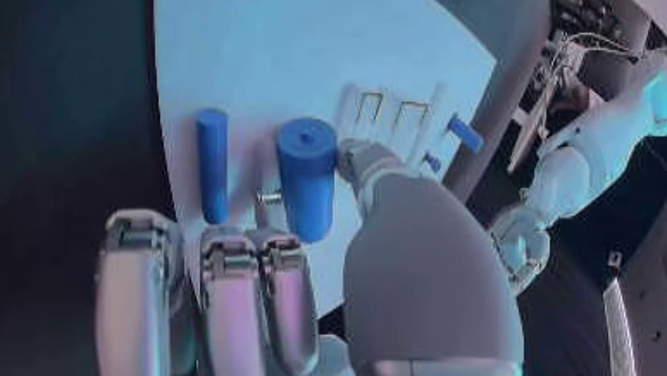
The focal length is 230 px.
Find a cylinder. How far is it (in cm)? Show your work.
Location: (307, 176)
Endpoints: (280, 181), (333, 181)
Size in pixels = 333 − 280 = 53 px
Physical size ≈ 3.1 cm
Depth = focal length × physical size ÷ size in pixels = 230 × 3.1 ÷ 53 = 13.5 cm
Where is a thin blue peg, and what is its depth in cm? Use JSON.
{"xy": [214, 161], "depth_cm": 10.0}
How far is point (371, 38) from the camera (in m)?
0.13
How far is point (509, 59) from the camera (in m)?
0.30
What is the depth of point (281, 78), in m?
0.12
